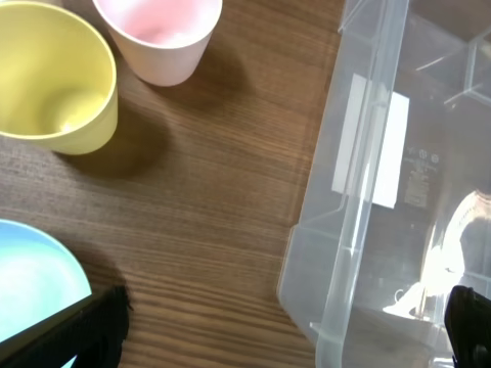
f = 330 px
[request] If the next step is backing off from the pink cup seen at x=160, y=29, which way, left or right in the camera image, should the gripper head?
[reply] right
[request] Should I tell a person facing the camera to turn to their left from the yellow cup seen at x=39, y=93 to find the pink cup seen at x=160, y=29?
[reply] yes
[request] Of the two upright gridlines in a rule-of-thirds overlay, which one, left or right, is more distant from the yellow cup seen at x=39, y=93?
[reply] right
